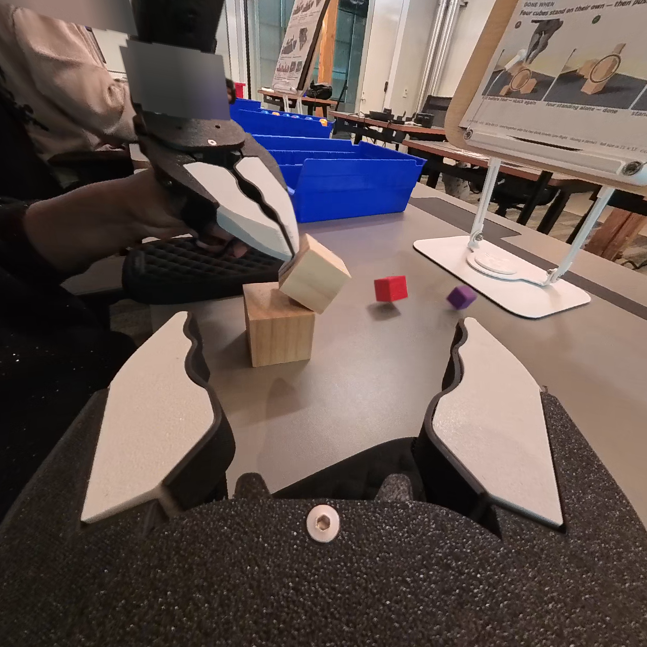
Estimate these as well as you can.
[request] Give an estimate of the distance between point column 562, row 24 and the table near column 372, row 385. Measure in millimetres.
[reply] 443 mm
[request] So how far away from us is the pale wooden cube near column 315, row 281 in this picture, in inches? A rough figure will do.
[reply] 8 in
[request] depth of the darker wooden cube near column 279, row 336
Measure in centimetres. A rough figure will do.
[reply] 22 cm
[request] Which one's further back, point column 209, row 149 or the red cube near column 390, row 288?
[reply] The red cube near column 390, row 288
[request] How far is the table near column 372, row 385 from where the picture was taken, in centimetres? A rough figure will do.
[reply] 23 cm
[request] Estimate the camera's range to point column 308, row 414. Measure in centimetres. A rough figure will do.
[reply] 21 cm
